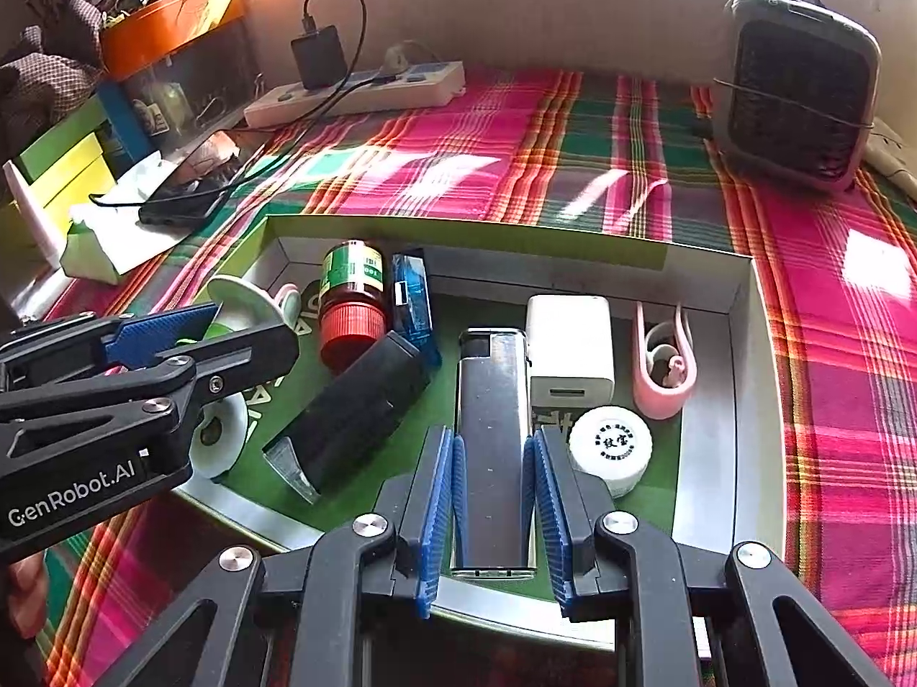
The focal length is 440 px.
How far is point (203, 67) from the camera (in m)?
0.440
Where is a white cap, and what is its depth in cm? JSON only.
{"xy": [608, 438], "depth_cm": 13.2}
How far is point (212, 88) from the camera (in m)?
0.474
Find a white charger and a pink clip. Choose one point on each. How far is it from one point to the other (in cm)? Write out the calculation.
White charger: at (568, 328), depth: about 15.9 cm
Pink clip: at (664, 344), depth: about 16.2 cm
Gap in the image plane: about 3.9 cm
Depth gap = 16.2 - 15.9 = 0.3 cm
Total distance = sqrt(gap in the image plane^2 + depth gap^2) = sqrt(3.9^2 + 0.3^2) = 3.9 cm
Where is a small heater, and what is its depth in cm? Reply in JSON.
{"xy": [797, 81], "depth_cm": 19.7}
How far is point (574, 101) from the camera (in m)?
0.357
